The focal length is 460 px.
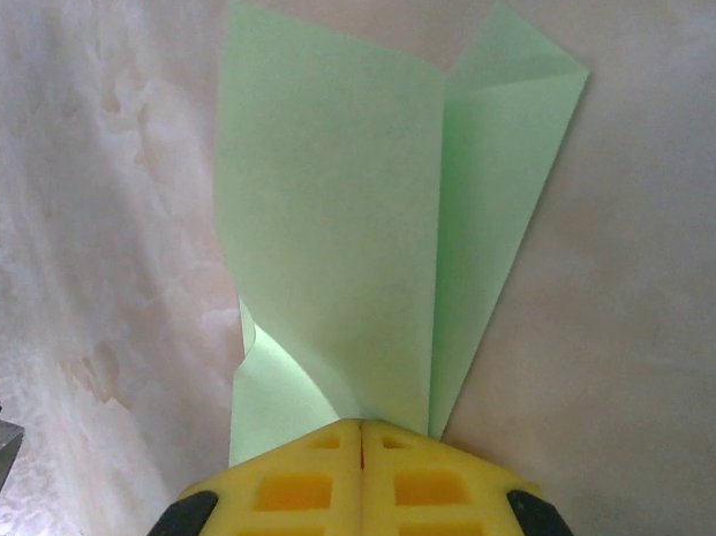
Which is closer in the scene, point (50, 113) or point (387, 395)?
point (387, 395)

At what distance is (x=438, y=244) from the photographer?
0.07 m

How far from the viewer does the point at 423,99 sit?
71mm

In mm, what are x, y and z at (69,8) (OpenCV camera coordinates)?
(-99, -89, 154)

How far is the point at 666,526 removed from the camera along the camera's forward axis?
0.06 metres

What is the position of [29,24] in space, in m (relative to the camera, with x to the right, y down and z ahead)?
(-0.132, -0.098, 0.181)

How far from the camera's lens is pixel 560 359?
6.6 centimetres

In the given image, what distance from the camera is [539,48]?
0.06 m

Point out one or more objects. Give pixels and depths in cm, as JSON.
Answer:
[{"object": "paper", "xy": [334, 221], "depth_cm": 8.6}]

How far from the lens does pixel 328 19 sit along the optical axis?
0.08m

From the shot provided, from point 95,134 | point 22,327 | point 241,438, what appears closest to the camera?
point 241,438

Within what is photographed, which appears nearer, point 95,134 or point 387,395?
point 387,395

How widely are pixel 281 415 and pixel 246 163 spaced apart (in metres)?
0.06

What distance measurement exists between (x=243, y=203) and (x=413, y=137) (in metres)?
0.05

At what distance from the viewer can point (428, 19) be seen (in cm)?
7.1

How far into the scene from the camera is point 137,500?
0.608 ft

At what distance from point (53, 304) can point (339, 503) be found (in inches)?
8.39

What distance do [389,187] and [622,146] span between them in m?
0.04
